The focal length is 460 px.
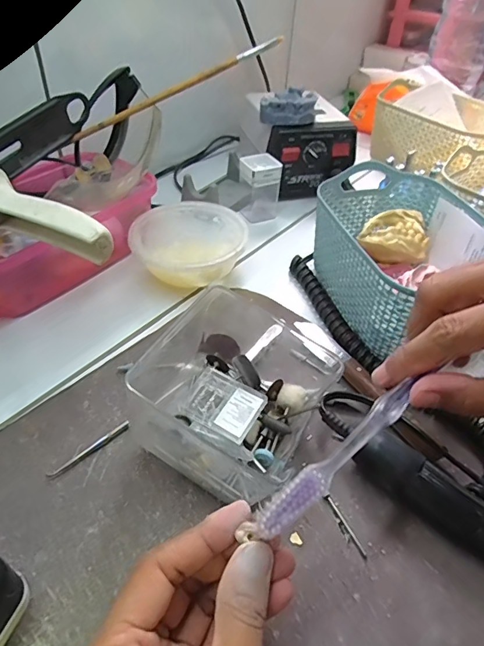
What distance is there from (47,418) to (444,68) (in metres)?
0.719

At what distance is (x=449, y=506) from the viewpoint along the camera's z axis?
0.247m

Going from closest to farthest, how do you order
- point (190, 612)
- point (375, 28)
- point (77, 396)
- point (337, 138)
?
point (190, 612), point (77, 396), point (337, 138), point (375, 28)

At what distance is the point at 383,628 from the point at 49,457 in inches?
8.16

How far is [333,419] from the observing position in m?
0.288

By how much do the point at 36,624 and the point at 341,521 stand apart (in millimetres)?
163

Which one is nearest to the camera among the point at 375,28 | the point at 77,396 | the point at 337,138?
the point at 77,396

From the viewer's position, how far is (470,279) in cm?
21.8

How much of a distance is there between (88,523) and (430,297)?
0.718ft

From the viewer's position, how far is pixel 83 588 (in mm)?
230

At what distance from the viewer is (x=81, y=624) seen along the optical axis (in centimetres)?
22.0

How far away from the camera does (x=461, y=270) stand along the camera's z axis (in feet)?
0.733

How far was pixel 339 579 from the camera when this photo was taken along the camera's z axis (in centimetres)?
23.9

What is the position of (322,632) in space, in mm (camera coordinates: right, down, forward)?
(39, 150, 222)

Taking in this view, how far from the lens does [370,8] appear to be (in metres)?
0.776

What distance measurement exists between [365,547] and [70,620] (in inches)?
6.10

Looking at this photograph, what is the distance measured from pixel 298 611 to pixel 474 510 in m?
0.106

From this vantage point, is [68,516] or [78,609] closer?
[78,609]

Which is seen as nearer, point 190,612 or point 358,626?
point 190,612

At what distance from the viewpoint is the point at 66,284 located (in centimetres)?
38.0

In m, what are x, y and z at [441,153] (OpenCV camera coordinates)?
(0.233, -0.197, 0.534)

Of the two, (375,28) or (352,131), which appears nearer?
(352,131)

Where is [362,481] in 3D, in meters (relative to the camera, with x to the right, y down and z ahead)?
(0.074, 0.097, 0.280)
